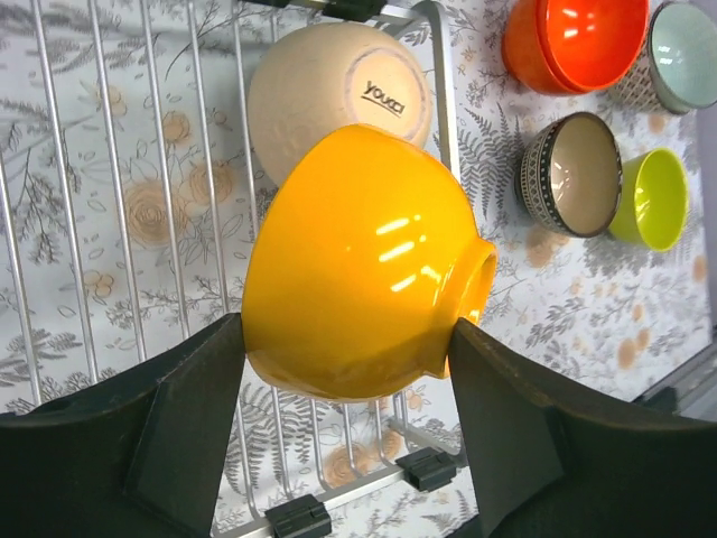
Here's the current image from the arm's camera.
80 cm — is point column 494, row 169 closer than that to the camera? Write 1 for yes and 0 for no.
1
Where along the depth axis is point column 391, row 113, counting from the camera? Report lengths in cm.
Estimated at 22.5 cm.
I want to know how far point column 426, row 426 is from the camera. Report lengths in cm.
Close to 38.5 cm.
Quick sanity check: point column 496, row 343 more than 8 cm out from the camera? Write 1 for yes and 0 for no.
1
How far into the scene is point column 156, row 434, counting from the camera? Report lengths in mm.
The depth is 83 mm.
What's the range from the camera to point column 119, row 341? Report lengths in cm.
Depth: 26.2 cm.
